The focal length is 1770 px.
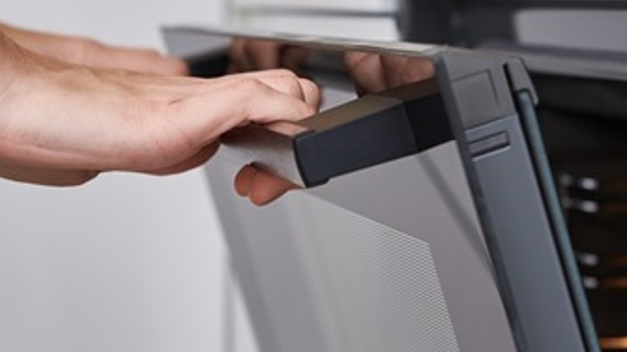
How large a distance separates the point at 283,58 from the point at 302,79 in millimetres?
117

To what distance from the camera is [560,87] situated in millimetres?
992

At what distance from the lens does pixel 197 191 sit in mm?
1643

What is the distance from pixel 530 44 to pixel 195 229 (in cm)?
69

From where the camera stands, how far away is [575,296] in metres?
0.65

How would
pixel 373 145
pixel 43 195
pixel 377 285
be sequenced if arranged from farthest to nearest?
pixel 43 195
pixel 377 285
pixel 373 145

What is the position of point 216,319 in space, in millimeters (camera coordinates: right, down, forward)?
(-91, 134, 1665)

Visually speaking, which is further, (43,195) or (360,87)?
(43,195)

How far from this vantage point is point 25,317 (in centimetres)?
162

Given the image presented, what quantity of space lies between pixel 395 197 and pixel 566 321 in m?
0.11

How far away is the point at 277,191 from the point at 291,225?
226 mm

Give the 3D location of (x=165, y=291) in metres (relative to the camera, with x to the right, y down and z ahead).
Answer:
(-0.14, 0.11, 1.64)

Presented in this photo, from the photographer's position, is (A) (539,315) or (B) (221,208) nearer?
(A) (539,315)

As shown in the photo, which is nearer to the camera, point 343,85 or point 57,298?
point 343,85

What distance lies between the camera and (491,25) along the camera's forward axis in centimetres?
107

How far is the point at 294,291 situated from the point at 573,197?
18cm

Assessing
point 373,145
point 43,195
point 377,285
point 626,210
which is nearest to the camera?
point 373,145

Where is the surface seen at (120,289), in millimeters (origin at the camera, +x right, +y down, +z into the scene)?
(-177, 104, 1634)

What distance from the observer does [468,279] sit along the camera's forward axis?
686 mm

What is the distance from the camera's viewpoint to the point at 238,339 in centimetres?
165

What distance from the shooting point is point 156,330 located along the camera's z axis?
1.65m

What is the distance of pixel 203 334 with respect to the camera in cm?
166

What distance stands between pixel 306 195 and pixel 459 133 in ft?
0.88
